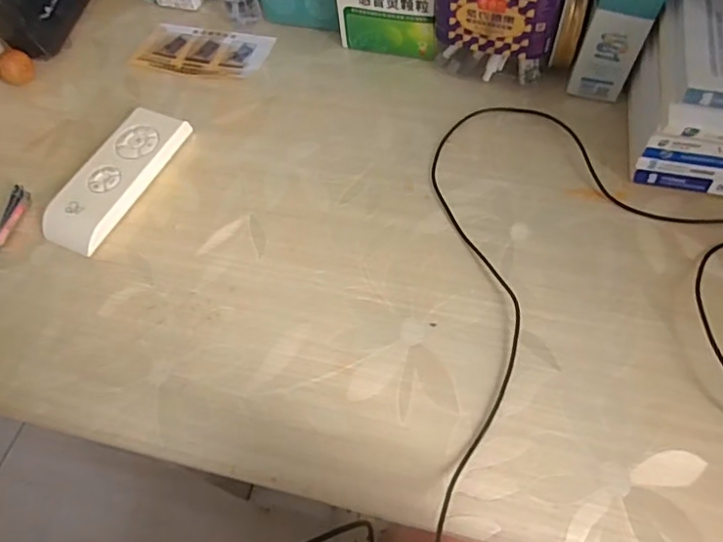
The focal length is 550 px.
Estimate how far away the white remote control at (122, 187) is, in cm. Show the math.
Edges: (166, 114), (57, 245)
True span across the line of sight ~ 13.3 cm
Span in the image = sqrt((166 - 57)**2 + (245 - 114)**2) = 170 px
Depth = focal length * true span / span in the image = 550 * 13.3 / 170 = 43.0 cm
